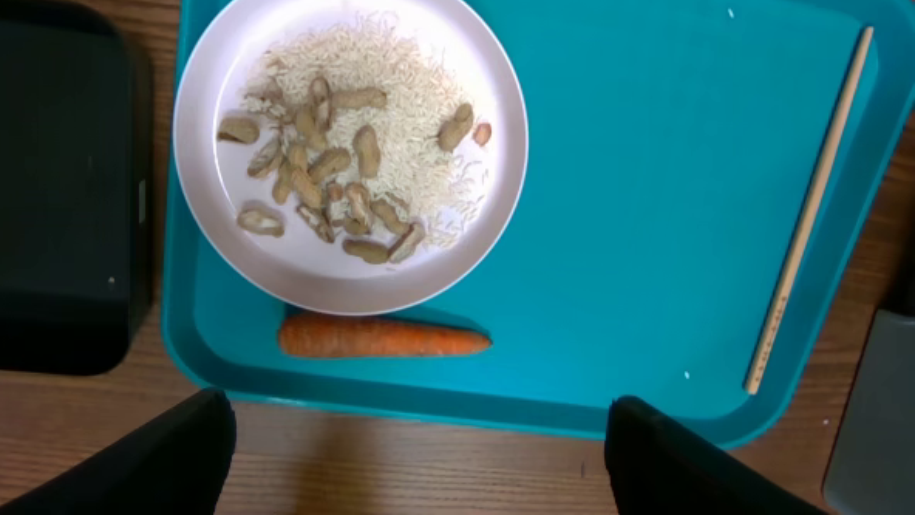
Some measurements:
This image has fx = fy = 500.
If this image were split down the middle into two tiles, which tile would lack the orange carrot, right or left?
right
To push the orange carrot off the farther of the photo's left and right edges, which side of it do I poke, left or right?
left
